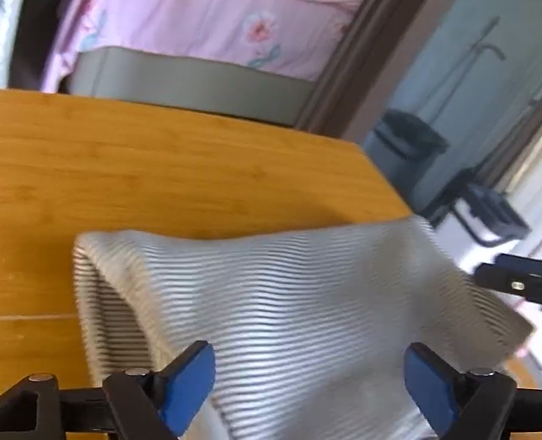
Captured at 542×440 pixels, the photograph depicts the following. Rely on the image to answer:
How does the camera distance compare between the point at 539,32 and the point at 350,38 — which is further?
the point at 539,32

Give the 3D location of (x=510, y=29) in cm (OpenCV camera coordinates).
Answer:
(85.4, -71.2, 135.2)

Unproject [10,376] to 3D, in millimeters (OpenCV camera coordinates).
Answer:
(-139, 79, 196)

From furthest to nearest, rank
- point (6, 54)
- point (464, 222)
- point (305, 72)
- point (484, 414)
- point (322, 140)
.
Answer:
1. point (305, 72)
2. point (464, 222)
3. point (6, 54)
4. point (322, 140)
5. point (484, 414)

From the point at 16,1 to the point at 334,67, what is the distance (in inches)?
26.62

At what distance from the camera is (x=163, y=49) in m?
1.245

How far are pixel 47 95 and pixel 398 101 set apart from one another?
1.532m

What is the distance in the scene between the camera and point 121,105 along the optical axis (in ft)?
1.444

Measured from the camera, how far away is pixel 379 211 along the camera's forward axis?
51.2 centimetres

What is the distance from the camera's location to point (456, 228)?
120.5 cm

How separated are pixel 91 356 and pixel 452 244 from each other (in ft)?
3.828

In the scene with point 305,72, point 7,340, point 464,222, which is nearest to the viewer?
point 7,340

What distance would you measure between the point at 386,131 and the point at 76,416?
56.14 inches

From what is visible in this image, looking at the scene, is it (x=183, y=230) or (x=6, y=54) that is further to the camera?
(x=6, y=54)

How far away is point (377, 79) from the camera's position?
34.46 inches

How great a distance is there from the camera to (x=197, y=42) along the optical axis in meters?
1.284

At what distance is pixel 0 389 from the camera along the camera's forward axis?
0.187 meters

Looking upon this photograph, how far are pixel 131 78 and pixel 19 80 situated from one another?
404 mm

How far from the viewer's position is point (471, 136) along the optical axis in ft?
4.976

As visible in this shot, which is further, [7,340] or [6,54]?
[6,54]

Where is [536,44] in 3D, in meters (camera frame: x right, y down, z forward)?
(0.923, -0.641, 1.291)

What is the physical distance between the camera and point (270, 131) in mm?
539
